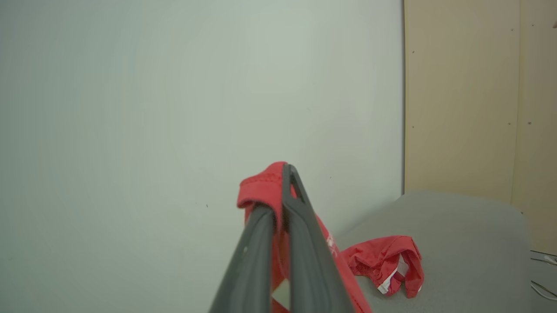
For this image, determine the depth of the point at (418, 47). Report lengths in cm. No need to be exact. Looks like 102 cm.
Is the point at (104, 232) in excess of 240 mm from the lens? Yes
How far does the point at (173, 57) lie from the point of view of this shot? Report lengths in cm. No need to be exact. Roughly 51 cm from the viewpoint.
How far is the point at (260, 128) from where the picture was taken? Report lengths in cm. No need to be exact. 67 cm.
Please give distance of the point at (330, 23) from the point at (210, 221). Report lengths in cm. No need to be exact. Best guess: 86 cm.
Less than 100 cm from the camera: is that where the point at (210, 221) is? Yes
